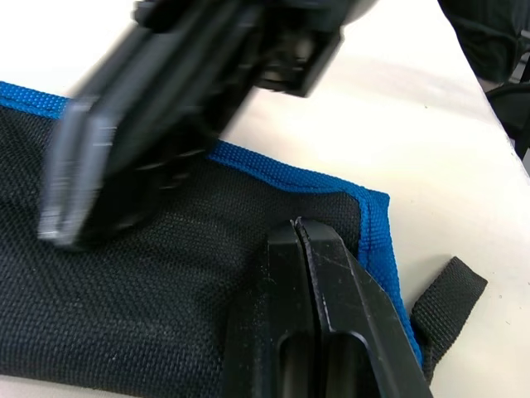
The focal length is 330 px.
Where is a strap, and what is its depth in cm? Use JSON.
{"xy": [442, 310], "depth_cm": 9.8}
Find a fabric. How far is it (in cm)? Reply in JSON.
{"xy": [126, 317], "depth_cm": 7.0}
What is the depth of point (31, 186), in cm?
8.3
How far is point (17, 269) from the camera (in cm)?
7.1
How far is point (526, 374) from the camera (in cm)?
9.4
